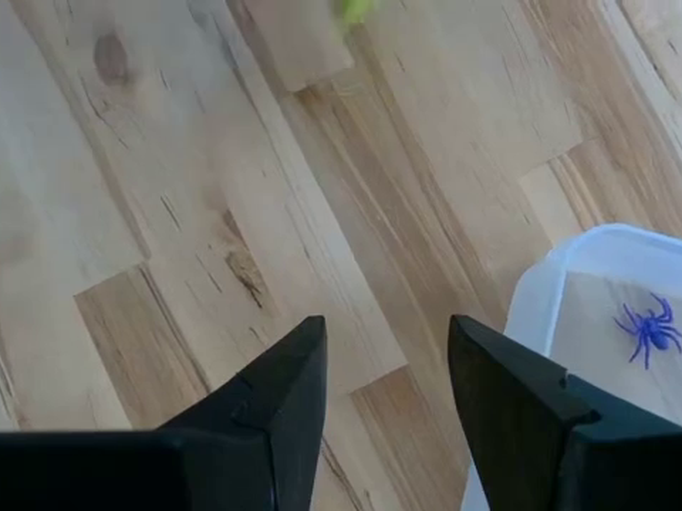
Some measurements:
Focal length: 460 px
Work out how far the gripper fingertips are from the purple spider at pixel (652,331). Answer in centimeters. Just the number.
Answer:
17.1
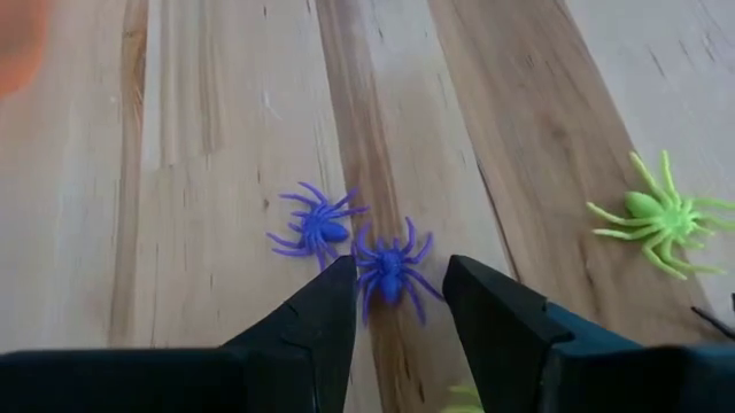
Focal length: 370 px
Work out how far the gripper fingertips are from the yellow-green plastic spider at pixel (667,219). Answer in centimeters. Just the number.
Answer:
7.2
